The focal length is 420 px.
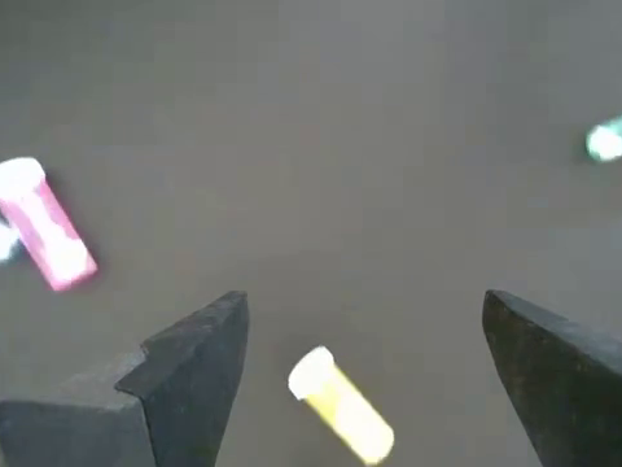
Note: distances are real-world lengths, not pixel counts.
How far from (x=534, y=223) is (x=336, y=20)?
0.19 metres

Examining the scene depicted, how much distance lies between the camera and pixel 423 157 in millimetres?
270

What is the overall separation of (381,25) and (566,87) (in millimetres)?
143

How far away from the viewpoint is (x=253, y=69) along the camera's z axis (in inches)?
10.04

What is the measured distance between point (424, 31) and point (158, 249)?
0.721ft

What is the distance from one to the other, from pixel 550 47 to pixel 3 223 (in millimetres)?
360

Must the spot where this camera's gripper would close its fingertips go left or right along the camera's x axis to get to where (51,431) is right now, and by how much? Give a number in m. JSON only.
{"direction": "left", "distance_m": 0.040}

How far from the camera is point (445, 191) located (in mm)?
270

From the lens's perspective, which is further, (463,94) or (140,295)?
(463,94)

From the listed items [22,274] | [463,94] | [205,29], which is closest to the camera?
[22,274]

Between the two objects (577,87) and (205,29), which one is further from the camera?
(577,87)

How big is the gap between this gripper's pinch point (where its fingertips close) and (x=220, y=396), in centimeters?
4.1

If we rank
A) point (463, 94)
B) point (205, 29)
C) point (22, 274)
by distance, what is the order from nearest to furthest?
point (22, 274)
point (205, 29)
point (463, 94)

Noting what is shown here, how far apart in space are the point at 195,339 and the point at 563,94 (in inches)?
12.61

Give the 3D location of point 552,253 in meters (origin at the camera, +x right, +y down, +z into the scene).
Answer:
(0.165, 0.014, 0.280)

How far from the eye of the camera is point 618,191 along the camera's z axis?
295mm

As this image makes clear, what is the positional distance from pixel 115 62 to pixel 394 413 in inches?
10.25

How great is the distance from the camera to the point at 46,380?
21.7 cm

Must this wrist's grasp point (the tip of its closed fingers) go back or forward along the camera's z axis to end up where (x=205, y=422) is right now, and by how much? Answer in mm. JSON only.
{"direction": "back", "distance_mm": 28}

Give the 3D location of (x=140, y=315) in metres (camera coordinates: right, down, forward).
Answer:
(-0.092, 0.045, 0.229)

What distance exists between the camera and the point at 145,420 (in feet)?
0.20

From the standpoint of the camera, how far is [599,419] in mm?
64

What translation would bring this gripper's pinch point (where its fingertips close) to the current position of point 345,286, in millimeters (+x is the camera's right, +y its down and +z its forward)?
(7, 11, 143)

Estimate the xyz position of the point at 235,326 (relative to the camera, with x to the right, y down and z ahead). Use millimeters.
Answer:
(-17, 21, 96)

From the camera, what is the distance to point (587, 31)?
0.999ft

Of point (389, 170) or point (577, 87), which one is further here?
point (577, 87)

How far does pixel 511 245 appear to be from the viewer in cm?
27.5
